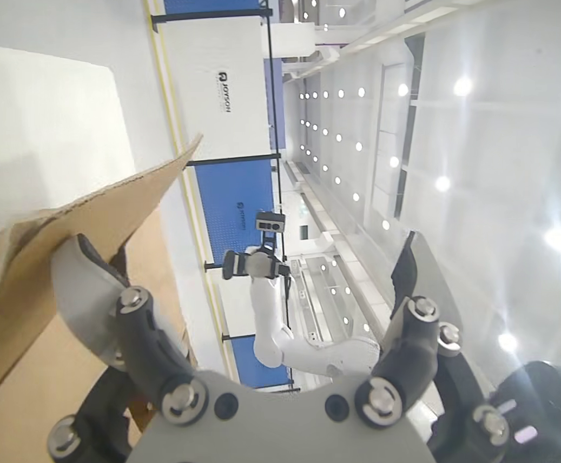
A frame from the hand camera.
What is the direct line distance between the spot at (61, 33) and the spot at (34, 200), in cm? 145.7
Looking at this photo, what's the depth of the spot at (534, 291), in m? 3.246
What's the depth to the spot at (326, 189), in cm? 749.1
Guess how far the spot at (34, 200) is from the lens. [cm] 33.7
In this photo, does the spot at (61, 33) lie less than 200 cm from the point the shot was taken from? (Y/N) Y
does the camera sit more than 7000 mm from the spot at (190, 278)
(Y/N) N
